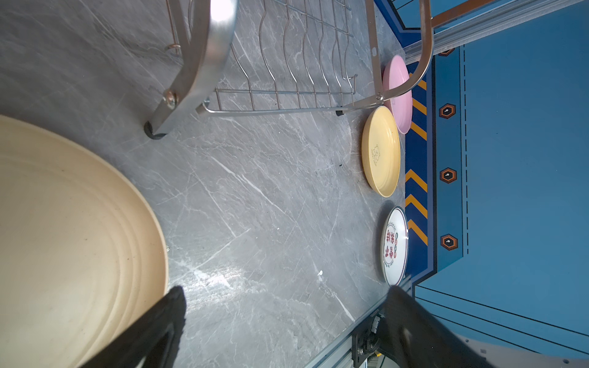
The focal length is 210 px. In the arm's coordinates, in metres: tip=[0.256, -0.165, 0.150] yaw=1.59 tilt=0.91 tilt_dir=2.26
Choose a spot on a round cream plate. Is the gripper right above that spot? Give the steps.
Round cream plate: at (84, 257)
Spot straight below the gripper: (178, 244)
Offset right in the picture ≈ -0.062 m
Offset up in the picture ≈ 0.002 m
Picture right, in the arm's axes = (cos(yaw), sin(yaw)) = (cos(1.59), sin(1.59)) = (-0.019, 1.000)
Picture up, in the arm's axes = (-sin(yaw), cos(yaw)) = (-1.000, -0.019)
Move = offset right × picture right + offset up × picture up = -0.062 × (-0.019, 1.000) + 0.002 × (-1.000, -0.019) = (-0.001, -0.062) m
New position = tip + move = (0.256, -0.165) + (-0.001, -0.062) = (0.255, -0.227) m
Length of the move = √((-0.001)² + (-0.062)²) = 0.062 m
Lined up (within 0.02 m)? 0.062 ≥ 0.02, so no
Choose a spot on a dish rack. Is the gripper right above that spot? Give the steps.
Dish rack: at (307, 83)
Spot straight below the gripper: (178, 244)
Offset right in the picture ≈ 0.185 m
Offset up in the picture ≈ 0.204 m
Picture right, in the arm's axes = (cos(yaw), sin(yaw)) = (cos(1.59), sin(1.59)) = (-0.019, 1.000)
Picture up, in the arm's axes = (-sin(yaw), cos(yaw)) = (-1.000, -0.019)
Move = offset right × picture right + offset up × picture up = 0.185 × (-0.019, 1.000) + 0.204 × (-1.000, -0.019) = (-0.208, 0.181) m
New position = tip + move = (0.256, -0.165) + (-0.208, 0.181) = (0.048, 0.016) m
Length of the move = √((-0.208)² + 0.181²) = 0.276 m
Lined up (within 0.02 m)? 0.276 ≥ 0.02, so no
